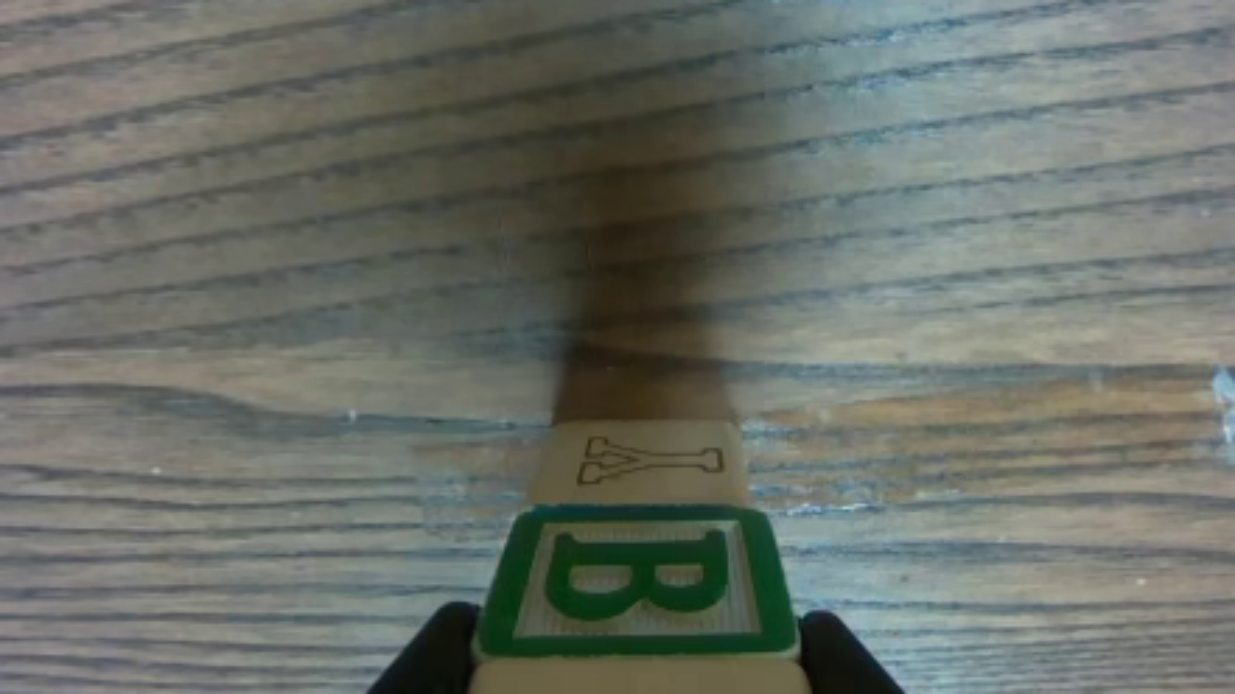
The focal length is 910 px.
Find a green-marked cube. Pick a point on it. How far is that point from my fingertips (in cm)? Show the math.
Where the fingertips would meet: at (664, 657), depth ≈ 9.5 cm
Green-marked cube: at (628, 580), depth ≈ 9.2 cm
Forward = object depth − fingertip depth = 9.2 − 9.5 = -0.3 cm
Right of the fingertips ≈ -0.4 cm
Down from the fingertips ≈ -0.9 cm
Straight-line distance = √(forward² + right² + down²) = √((-0.3)² + (-0.4)² + (-0.9)²) = 1.0 cm
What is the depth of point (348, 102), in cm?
13.2
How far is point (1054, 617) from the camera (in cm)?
15.2
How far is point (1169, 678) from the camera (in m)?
0.15
